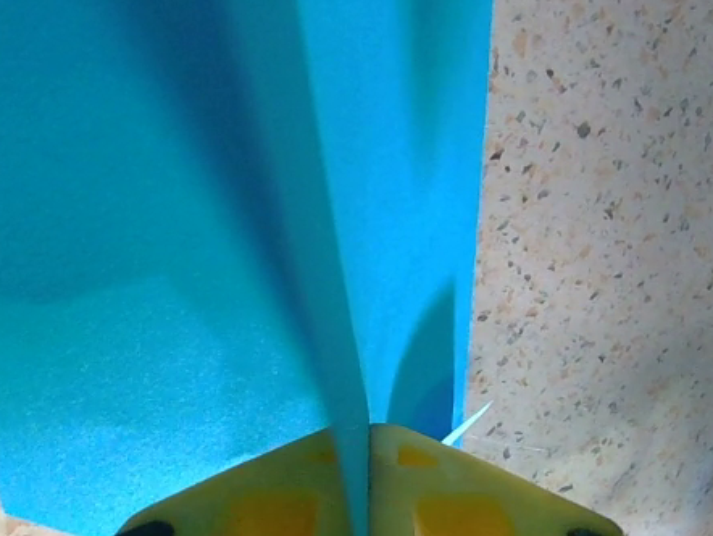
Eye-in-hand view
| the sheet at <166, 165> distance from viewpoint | 3.7 in |
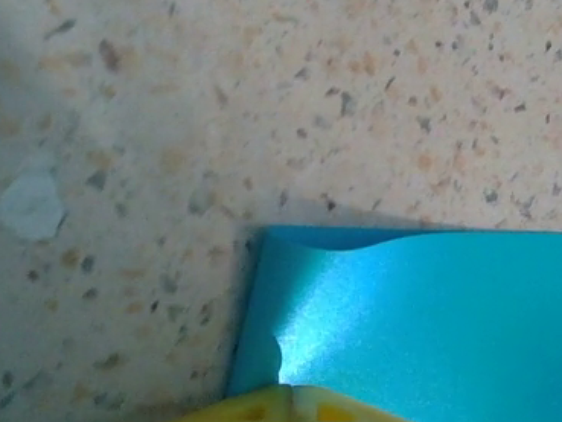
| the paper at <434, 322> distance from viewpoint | 4.2 in |
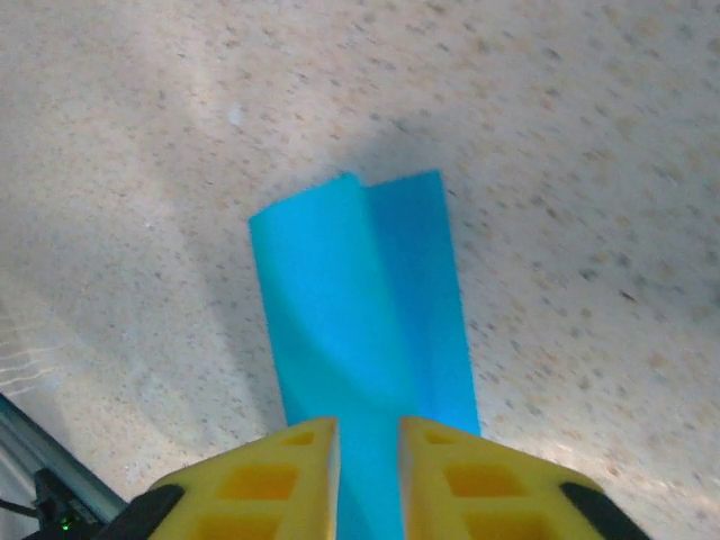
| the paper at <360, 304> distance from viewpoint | 6.9 in |
